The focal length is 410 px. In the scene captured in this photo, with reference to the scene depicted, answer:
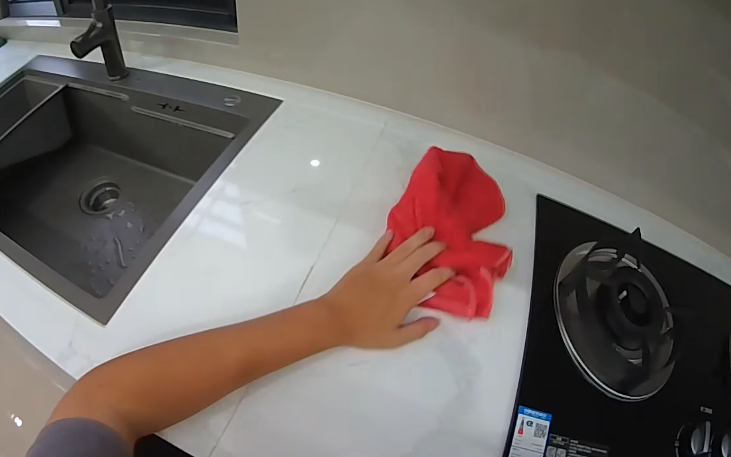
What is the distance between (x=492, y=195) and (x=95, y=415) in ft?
1.73

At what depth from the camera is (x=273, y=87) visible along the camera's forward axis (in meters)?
0.69

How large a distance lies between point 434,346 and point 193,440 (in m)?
0.26

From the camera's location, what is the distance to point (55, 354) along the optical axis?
0.34 m

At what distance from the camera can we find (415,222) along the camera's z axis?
479mm

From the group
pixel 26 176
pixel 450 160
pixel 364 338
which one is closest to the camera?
pixel 364 338

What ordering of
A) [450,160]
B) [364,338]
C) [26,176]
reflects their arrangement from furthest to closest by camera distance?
[26,176] > [450,160] > [364,338]

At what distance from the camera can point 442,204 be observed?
1.612 ft

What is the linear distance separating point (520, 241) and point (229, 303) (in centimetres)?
38.7

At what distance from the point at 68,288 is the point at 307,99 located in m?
0.48

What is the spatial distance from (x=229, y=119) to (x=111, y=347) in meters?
0.43

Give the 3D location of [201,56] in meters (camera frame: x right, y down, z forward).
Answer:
(-0.322, -0.352, 0.722)

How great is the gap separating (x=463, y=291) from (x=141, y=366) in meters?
0.33

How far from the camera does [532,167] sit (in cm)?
65.7

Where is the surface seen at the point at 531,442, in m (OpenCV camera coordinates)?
(0.184, 0.221, 0.361)

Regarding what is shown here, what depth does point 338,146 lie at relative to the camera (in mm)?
602

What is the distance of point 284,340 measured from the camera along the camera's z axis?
35.9 cm

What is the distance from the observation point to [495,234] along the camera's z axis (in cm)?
52.8

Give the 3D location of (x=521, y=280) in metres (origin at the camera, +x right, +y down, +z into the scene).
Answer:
(0.205, 0.066, 0.500)

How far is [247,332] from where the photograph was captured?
34.9 centimetres

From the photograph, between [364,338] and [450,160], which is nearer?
[364,338]

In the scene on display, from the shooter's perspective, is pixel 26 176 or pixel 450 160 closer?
pixel 450 160
